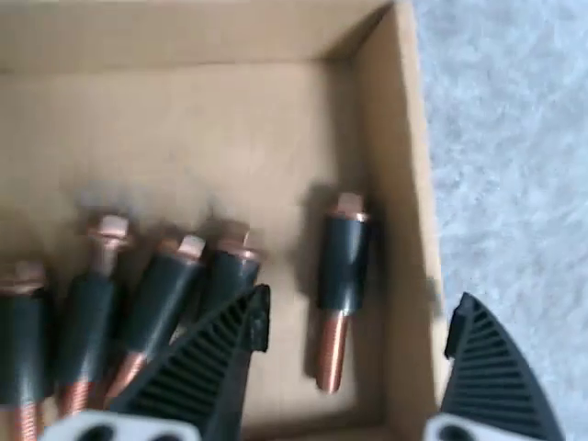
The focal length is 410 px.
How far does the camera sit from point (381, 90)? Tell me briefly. Close to 6 inches.
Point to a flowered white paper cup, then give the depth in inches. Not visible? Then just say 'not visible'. not visible
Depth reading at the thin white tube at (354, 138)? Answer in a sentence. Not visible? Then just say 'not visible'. not visible
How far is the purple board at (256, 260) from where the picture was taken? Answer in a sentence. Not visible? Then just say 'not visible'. not visible
